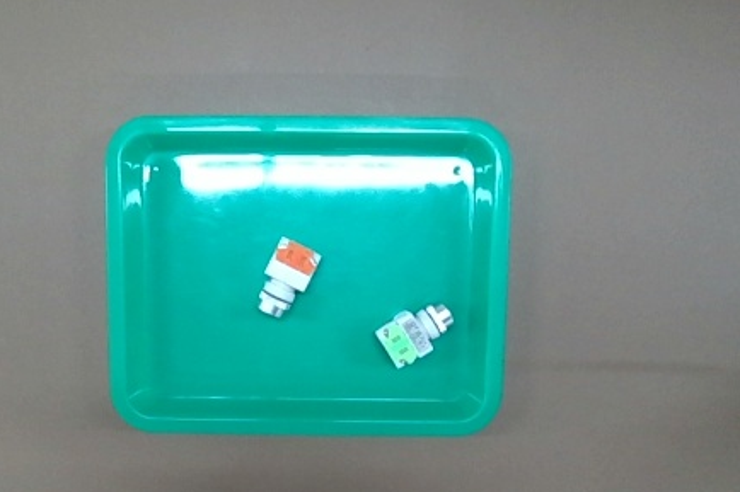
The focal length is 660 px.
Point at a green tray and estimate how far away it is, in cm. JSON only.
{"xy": [398, 198], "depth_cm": 56.8}
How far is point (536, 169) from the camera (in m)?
0.56
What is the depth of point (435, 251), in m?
0.57
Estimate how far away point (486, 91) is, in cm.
55.6
